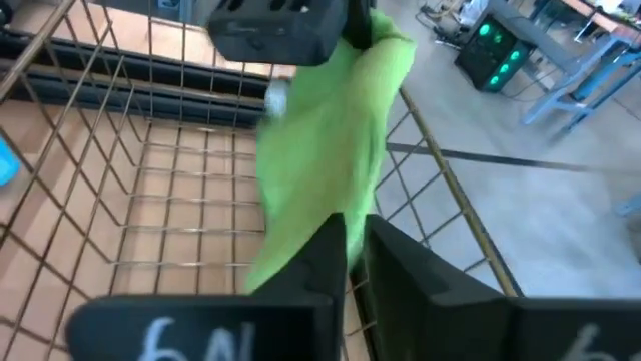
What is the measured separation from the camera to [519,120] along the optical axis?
243.5 centimetres

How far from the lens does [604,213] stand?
197.9 cm

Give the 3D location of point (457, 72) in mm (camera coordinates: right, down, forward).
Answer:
(1130, -864, 2642)

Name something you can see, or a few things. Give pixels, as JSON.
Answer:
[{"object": "green cloth", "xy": [331, 150]}]

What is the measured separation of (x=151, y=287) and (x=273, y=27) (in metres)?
0.186

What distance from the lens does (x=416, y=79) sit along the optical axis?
2.314 metres

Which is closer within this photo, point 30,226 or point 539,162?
point 30,226

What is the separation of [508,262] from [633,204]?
132.1 centimetres

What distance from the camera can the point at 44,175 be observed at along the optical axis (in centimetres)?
23.9

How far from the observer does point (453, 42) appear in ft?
9.587

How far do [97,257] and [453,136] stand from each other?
6.643ft

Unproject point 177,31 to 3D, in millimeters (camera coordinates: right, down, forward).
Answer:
(-182, -188, 412)

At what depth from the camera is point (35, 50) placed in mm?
143

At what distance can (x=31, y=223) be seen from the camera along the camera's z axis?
0.706 ft

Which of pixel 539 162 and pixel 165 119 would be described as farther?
pixel 539 162

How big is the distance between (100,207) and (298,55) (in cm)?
20.3

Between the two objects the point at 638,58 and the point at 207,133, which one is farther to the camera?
the point at 638,58

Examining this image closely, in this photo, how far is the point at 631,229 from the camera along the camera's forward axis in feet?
6.425
